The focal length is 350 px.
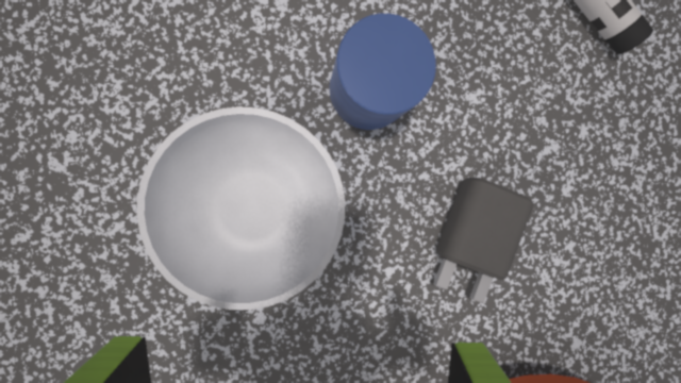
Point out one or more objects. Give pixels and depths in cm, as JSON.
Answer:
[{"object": "cylinder", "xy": [381, 70], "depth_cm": 15.2}, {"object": "plug", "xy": [482, 233], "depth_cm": 17.8}, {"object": "bowl", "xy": [241, 209], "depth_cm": 18.4}]

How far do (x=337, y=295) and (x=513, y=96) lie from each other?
0.496 feet

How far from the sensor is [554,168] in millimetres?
207

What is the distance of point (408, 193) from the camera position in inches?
7.78

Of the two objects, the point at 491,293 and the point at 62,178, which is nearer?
the point at 62,178

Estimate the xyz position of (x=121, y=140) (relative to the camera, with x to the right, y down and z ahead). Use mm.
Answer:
(-112, -26, 181)

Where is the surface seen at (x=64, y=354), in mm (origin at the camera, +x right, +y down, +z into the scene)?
(-140, 83, 179)

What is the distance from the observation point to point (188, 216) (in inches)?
6.92

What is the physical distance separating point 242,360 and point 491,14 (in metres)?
0.24

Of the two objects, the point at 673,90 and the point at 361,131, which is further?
the point at 673,90

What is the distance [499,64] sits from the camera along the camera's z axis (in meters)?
0.20

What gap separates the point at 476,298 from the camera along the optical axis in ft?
0.62

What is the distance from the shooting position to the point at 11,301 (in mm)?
176

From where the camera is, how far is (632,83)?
21.2 cm

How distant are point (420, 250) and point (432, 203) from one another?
0.03 meters

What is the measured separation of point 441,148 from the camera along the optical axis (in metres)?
0.20

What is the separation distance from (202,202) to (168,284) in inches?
1.85
